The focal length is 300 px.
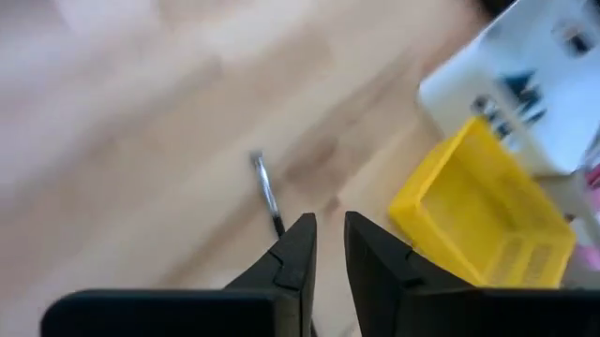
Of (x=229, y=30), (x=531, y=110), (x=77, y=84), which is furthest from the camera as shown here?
(x=531, y=110)

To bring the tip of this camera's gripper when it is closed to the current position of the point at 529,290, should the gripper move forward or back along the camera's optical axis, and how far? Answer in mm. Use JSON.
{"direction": "back", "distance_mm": 74}

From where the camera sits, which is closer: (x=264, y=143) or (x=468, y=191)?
(x=264, y=143)

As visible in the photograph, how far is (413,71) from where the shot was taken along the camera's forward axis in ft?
1.005

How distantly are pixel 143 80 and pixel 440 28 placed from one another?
11.97 inches

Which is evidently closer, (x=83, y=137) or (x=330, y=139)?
(x=83, y=137)

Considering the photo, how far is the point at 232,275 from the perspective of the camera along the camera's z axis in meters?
0.211

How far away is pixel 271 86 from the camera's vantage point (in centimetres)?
24.7

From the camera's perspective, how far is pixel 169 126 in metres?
0.213

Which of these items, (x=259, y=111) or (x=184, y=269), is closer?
(x=184, y=269)

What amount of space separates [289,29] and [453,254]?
22.5 cm

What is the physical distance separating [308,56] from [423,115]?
12.8cm

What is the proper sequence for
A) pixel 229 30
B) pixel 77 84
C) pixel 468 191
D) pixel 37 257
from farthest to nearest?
pixel 468 191, pixel 229 30, pixel 77 84, pixel 37 257

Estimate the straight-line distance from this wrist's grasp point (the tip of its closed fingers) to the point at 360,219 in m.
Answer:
0.015

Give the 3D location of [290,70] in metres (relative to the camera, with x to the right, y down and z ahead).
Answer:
(-0.010, -0.085, 0.255)

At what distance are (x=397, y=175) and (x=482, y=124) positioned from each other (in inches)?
3.18

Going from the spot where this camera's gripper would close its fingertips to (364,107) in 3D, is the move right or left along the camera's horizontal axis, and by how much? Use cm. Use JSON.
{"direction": "right", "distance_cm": 4.6}

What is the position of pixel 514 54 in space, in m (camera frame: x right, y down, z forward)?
(0.256, -0.142, 0.364)

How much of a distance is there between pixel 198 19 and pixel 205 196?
0.453 feet

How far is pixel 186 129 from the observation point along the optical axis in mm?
216

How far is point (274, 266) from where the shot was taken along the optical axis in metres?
0.066

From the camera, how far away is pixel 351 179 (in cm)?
25.8

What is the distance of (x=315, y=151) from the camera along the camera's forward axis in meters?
0.251

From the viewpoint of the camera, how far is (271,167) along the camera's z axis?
0.770ft

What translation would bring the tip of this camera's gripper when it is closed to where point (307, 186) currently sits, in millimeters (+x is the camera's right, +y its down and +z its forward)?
(-6, -7, 133)

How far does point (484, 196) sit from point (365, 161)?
0.443 feet

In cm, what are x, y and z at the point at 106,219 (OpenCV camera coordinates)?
(-12.4, 3.0, 19.0)
